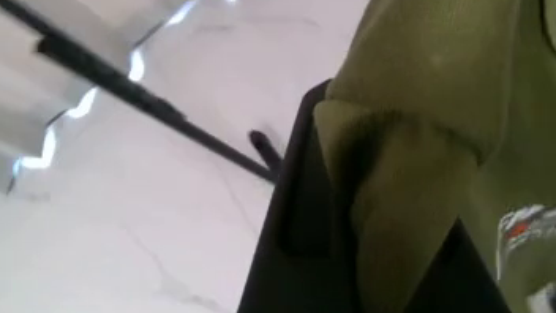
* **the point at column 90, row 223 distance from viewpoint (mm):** 1482
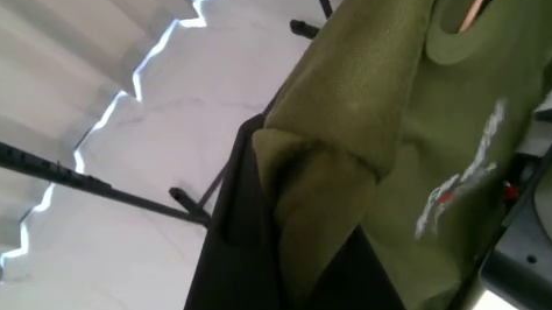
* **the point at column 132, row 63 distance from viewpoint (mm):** 1530
